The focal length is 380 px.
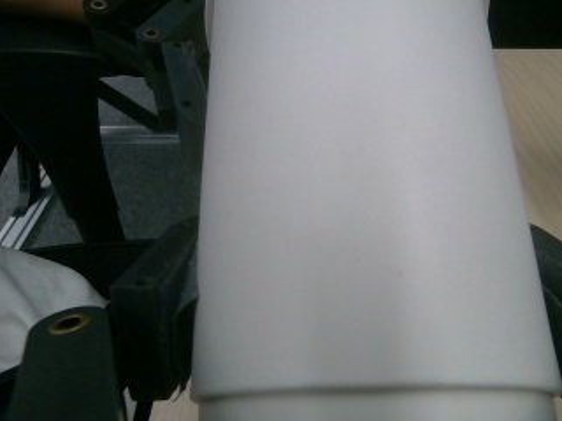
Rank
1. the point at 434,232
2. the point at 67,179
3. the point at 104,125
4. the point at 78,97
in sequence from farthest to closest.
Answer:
the point at 104,125, the point at 67,179, the point at 78,97, the point at 434,232

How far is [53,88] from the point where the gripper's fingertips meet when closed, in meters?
0.34

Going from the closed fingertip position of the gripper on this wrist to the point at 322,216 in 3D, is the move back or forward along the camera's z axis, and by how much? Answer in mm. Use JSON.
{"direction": "back", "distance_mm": 49}

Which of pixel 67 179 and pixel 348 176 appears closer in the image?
pixel 348 176

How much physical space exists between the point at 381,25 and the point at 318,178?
0.107 ft

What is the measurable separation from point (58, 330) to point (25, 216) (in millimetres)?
1145

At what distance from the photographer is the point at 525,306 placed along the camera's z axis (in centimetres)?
6.0

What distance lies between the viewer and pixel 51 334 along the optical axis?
64 millimetres

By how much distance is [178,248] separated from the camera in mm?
79

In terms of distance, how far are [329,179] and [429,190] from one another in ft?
0.05

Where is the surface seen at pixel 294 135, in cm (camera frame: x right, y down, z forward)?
(0.2, -1.3, 6.7)

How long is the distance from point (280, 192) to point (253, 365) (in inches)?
1.10

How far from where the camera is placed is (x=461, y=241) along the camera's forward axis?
5.9cm

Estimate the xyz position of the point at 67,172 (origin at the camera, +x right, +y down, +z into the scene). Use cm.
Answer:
(-22.4, -4.0, 42.2)

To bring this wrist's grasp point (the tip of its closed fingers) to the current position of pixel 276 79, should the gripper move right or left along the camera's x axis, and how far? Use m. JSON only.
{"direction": "left", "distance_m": 0.019}

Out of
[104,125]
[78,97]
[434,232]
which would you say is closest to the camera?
[434,232]

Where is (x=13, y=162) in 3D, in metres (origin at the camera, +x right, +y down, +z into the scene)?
(-0.747, -0.136, 1.133)

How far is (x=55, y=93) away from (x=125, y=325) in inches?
13.93

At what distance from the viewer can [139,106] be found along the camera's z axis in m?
1.21

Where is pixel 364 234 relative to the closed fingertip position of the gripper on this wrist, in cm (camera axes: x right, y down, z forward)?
(-0.5, -0.3, -5.1)

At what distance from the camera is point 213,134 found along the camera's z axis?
0.257 ft

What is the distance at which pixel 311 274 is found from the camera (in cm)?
6.0

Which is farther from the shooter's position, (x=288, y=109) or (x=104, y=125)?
(x=104, y=125)

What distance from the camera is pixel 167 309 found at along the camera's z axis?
69 millimetres

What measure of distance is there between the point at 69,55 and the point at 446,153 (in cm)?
32.6

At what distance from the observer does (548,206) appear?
26.6cm

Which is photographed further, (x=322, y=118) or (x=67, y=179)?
(x=67, y=179)
